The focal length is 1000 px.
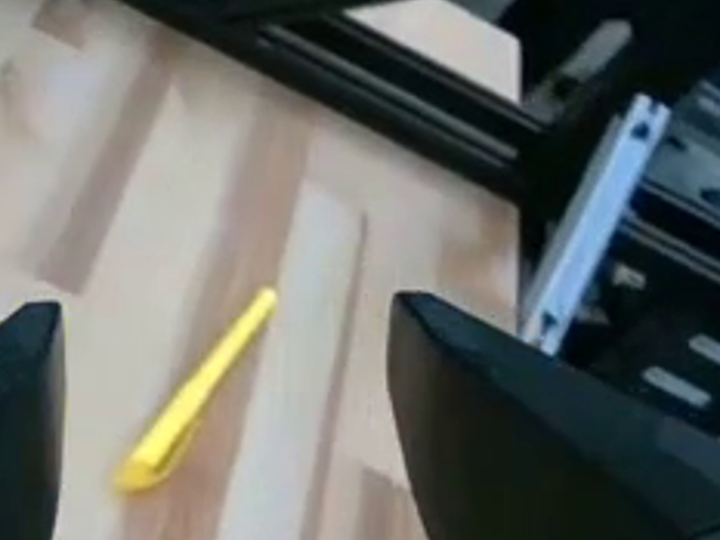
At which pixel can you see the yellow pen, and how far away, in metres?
(196, 384), 0.446 metres

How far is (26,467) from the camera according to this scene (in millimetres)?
81

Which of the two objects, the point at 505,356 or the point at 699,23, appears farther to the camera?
the point at 699,23

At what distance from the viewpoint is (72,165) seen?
48.6cm

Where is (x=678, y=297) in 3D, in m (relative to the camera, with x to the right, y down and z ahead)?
(0.197, 0.015, 0.707)

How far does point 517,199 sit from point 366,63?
12.8cm

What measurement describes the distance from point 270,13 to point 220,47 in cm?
3.7

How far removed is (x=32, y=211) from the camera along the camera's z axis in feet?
1.497

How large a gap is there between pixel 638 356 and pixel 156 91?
387mm

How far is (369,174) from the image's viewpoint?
608mm

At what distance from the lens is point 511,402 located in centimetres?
8.4

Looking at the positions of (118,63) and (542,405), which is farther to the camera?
(118,63)

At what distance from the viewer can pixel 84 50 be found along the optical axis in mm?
539

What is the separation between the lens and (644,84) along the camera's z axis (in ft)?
1.964

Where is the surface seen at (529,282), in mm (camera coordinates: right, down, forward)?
(95, 6, 628)

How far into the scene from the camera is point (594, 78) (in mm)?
611

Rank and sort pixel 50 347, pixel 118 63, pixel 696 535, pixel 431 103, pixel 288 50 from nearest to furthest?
pixel 696 535
pixel 50 347
pixel 118 63
pixel 288 50
pixel 431 103

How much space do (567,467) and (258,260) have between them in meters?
0.447
